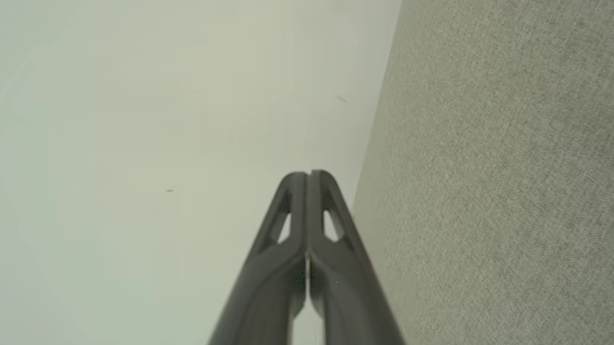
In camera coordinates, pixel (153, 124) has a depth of 65.6 cm.
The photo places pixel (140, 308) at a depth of 77.8 cm.
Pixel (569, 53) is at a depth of 18.8 cm.
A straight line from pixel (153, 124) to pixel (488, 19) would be 51.8 cm long.
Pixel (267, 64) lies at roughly 62.0 cm from the camera.
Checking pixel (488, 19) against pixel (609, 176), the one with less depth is pixel (609, 176).
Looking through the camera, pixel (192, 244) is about 74.8 cm away.
